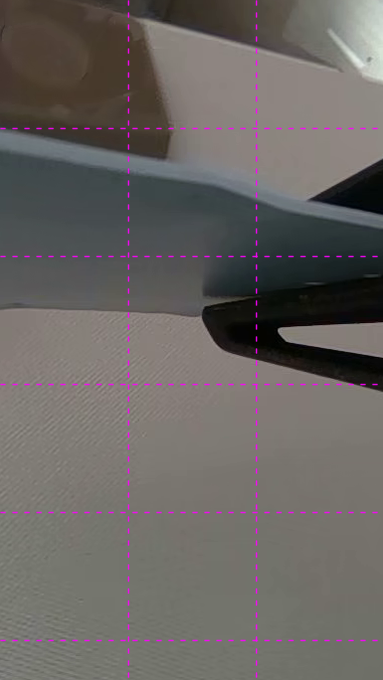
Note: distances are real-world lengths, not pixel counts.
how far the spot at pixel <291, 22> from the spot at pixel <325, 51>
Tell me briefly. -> 6 inches or so.
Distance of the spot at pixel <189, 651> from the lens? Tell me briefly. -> Roughly 8 inches from the viewpoint.
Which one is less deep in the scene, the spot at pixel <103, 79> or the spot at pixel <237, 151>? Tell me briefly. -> The spot at pixel <103, 79> sits closer.
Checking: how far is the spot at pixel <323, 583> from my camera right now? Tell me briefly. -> I'd say 9 inches.
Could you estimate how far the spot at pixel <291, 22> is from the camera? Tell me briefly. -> It's about 58 inches away.
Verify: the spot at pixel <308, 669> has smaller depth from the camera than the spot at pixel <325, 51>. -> yes
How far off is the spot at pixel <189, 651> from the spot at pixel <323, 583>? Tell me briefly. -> Looks like 2 inches.
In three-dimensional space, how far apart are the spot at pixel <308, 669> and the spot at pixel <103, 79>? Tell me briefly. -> Looks like 9 inches.
